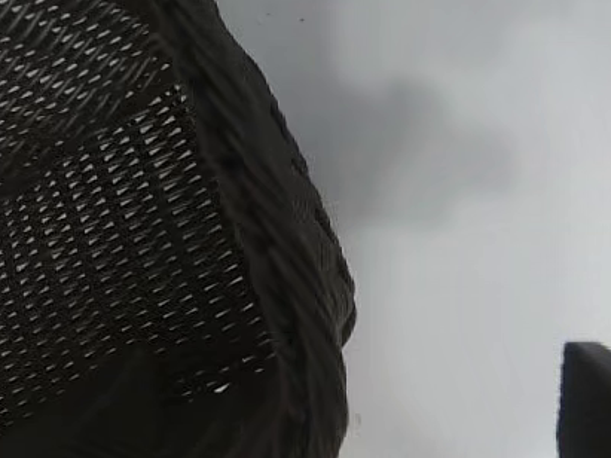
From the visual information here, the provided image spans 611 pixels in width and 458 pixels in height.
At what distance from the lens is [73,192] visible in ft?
1.234

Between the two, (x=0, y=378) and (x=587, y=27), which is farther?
(x=0, y=378)

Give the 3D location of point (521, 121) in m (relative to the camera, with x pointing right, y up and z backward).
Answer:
(0.091, 0.045, -0.311)

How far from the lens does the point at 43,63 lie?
1.103 feet

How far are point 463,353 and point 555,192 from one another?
0.078 m

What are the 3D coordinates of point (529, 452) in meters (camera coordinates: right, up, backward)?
(0.093, -0.092, -0.307)

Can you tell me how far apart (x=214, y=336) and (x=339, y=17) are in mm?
159

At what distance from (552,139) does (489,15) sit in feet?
0.198

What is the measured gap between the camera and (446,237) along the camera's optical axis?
0.322 metres

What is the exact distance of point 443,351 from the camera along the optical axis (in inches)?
12.60

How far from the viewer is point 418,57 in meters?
0.328

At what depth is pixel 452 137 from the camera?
322 mm

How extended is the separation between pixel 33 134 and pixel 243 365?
14.9 centimetres

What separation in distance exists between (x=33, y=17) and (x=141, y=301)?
0.135 m

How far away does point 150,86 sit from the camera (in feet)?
1.176

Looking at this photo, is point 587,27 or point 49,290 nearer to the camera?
point 587,27

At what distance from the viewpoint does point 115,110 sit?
0.365m

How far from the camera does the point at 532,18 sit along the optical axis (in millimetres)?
310

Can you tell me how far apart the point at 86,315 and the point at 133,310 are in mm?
25

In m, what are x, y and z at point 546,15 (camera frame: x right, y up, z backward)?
(0.101, 0.090, -0.308)
